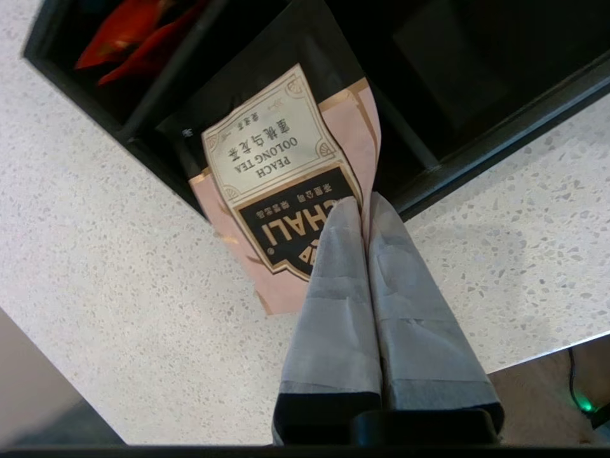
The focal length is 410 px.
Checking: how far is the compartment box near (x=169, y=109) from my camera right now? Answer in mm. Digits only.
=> 146
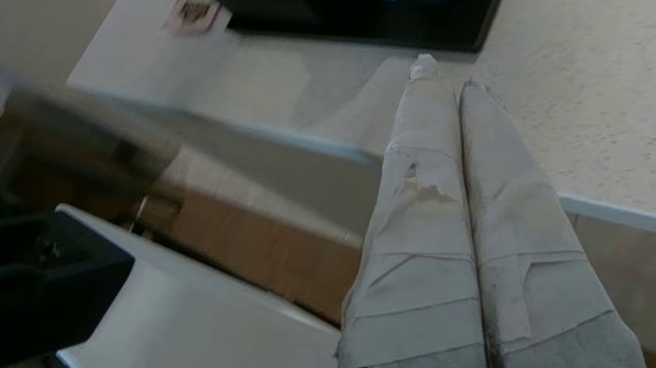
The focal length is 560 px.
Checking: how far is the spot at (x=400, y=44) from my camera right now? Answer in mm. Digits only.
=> 527
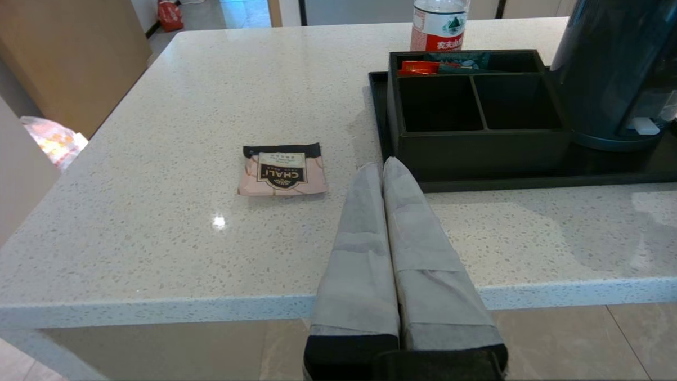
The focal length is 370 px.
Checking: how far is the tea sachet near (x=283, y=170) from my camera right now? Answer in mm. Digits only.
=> 395
